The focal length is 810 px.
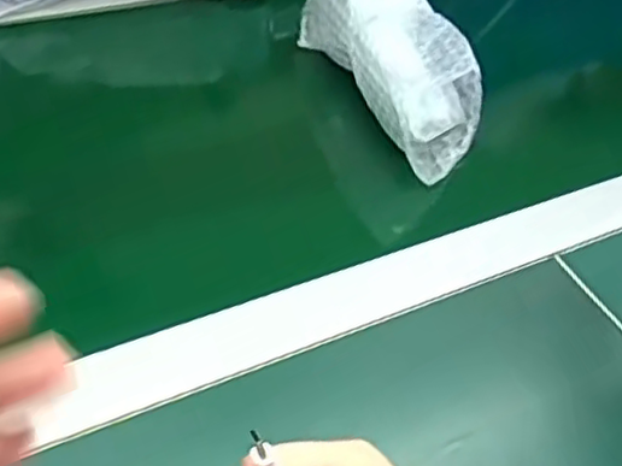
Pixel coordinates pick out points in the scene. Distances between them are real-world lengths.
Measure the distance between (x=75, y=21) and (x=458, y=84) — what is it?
0.297 metres

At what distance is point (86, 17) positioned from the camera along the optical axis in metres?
0.624

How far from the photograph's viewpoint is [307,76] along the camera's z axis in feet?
2.130

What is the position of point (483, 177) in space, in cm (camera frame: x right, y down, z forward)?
(22.5, -7.2, 105.7)

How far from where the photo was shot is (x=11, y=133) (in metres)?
0.937

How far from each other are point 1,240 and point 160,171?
0.684 ft

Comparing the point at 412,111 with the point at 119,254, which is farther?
the point at 119,254

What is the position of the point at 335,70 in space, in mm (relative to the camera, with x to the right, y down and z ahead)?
(19, -125, 625)

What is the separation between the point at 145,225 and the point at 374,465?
0.729 meters

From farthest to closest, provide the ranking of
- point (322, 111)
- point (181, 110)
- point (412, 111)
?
point (181, 110) > point (322, 111) > point (412, 111)

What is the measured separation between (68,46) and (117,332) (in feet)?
1.509

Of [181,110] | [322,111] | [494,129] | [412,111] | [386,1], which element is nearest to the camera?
[412,111]

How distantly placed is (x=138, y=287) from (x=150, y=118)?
20.9cm

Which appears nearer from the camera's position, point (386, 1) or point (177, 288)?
point (386, 1)

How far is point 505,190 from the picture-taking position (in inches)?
42.21

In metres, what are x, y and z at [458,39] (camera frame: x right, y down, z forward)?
(0.100, -0.131, 0.551)

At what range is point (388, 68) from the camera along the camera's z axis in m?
0.533

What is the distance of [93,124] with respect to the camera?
0.937m

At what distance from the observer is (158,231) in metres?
0.970

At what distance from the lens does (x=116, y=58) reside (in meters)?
0.655

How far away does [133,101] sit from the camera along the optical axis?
92.3cm

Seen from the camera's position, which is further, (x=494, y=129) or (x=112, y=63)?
(x=494, y=129)

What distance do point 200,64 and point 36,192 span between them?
36.8 centimetres
